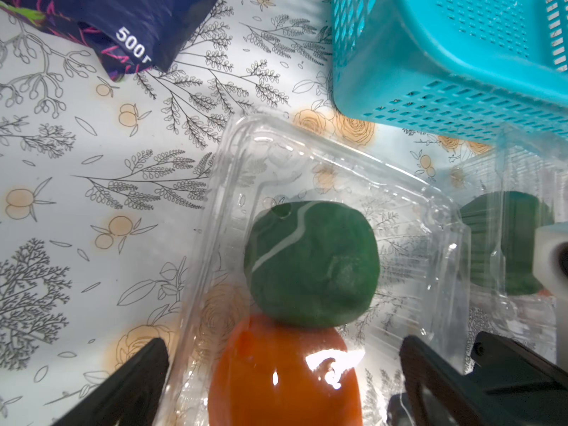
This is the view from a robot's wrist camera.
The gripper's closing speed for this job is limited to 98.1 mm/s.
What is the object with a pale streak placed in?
The object with a pale streak is in a clear plastic container.

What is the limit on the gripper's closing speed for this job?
The gripper's closing speed is limited to 98.1 mm/s.

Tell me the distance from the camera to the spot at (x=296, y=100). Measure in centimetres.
18.2 cm.

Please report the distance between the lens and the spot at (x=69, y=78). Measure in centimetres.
13.5 cm.

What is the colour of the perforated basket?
The perforated basket is teal.

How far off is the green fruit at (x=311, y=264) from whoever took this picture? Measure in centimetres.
10.5 cm.

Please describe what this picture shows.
The picture shows a gripper near a transparent container holding a green object and a shiny orange-red object, with a perforated teal basket, a dark package and another transparent container nearby on a white surface with a botanical pattern.

